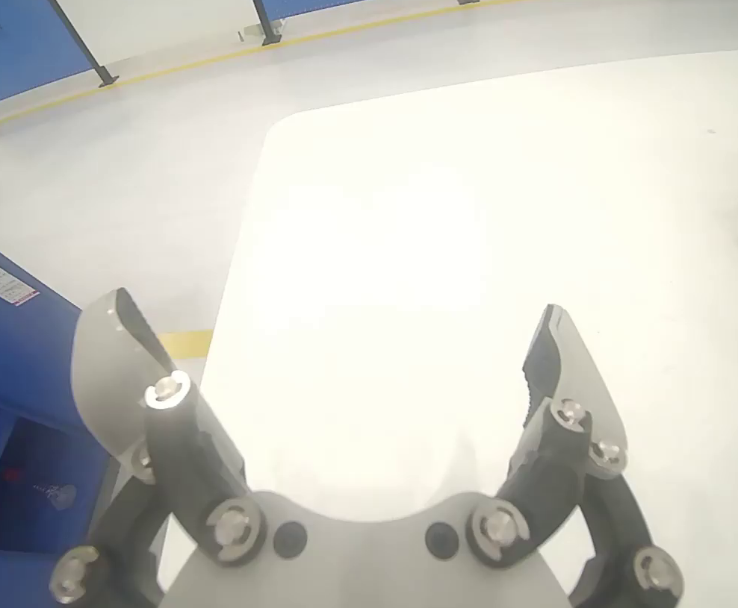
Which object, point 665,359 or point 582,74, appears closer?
point 665,359

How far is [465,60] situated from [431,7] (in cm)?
89.7

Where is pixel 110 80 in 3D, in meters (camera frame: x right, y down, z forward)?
(-2.159, -1.867, 2.804)

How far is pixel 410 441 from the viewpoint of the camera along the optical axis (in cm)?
24.0

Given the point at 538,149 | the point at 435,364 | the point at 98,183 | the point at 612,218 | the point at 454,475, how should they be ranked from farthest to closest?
the point at 98,183 > the point at 538,149 > the point at 612,218 > the point at 435,364 > the point at 454,475

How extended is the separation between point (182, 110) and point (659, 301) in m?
2.757

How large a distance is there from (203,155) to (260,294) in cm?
191.9

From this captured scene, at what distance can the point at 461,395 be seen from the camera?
0.251 metres

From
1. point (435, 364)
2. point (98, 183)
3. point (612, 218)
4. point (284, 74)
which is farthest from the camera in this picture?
point (284, 74)

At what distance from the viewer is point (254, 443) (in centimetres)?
25.6

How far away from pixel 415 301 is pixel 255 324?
0.142m

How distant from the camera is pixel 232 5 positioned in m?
2.415

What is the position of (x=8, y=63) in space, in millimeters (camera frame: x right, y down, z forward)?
(-3040, -2021, 2677)

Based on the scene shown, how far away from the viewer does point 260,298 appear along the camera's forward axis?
13.15 inches

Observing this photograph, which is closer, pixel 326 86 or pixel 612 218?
pixel 612 218

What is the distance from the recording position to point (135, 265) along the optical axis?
151.6 cm

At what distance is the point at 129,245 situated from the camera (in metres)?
1.601

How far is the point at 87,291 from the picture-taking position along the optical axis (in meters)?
1.488

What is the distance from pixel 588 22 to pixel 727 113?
236.9 cm

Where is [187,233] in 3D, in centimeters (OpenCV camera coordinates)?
(-80.7, -31.1, 156.7)

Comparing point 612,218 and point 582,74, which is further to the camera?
point 582,74

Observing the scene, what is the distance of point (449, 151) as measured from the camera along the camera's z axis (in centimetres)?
41.0

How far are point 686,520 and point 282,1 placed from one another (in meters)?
3.280
